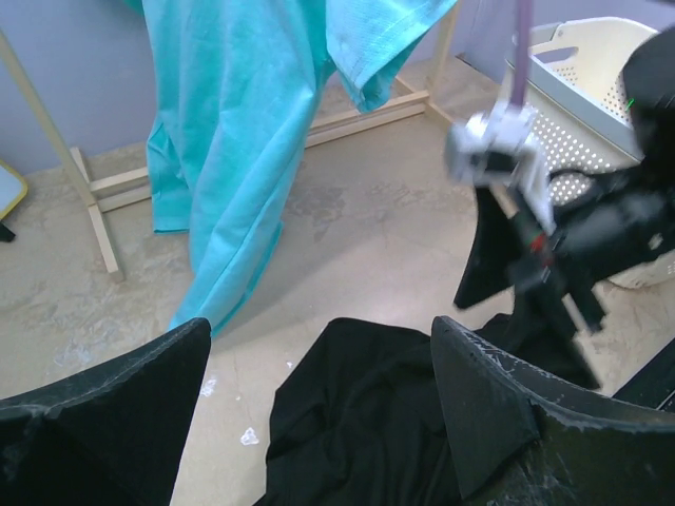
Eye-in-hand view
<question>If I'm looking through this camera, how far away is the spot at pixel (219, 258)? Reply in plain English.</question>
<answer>Around 0.402 m.</answer>
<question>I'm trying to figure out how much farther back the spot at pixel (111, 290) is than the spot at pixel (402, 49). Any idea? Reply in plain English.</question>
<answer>0.217 m behind.</answer>
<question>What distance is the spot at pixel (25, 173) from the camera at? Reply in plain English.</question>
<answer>0.611 m or so.</answer>
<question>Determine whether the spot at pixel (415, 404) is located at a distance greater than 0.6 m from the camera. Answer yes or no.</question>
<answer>no</answer>
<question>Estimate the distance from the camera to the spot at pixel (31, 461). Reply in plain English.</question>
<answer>That's 0.062 m.</answer>
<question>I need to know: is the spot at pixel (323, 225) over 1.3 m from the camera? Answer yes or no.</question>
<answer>no</answer>
